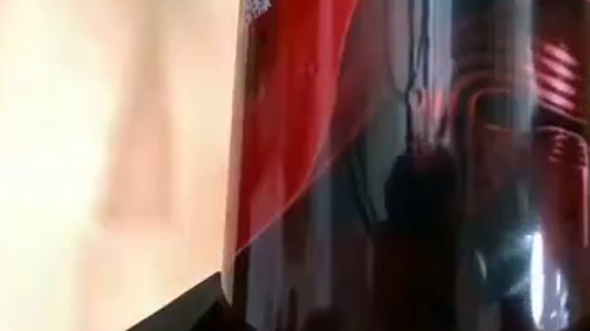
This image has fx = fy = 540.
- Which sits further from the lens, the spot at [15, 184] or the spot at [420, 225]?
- The spot at [15, 184].
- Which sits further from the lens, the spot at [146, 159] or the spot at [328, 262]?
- The spot at [146, 159].
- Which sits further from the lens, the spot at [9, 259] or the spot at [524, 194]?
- The spot at [9, 259].
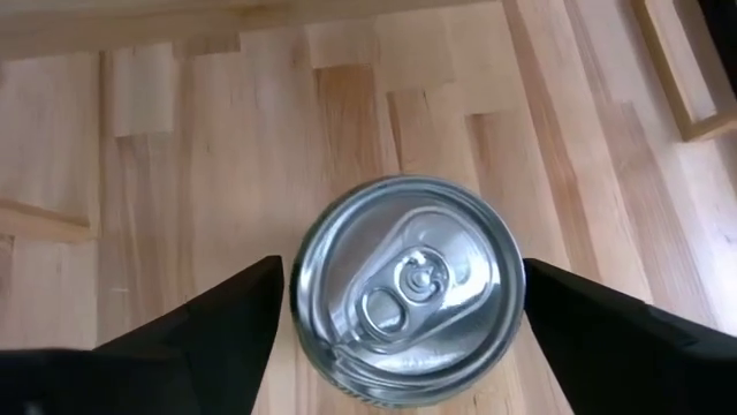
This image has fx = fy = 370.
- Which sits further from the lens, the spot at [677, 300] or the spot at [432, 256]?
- The spot at [677, 300].
